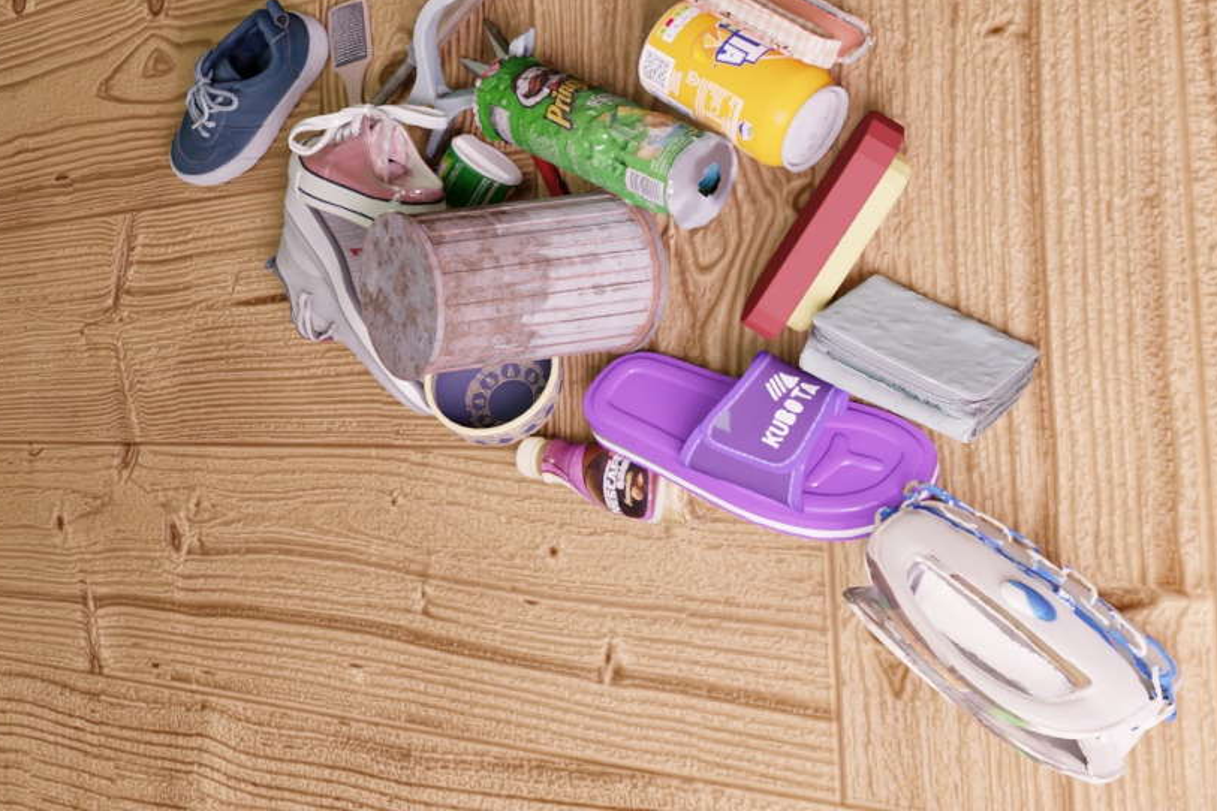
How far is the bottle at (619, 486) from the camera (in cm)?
106.4
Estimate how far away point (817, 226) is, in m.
0.931
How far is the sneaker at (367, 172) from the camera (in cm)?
114.4
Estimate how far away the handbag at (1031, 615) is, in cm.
81.4
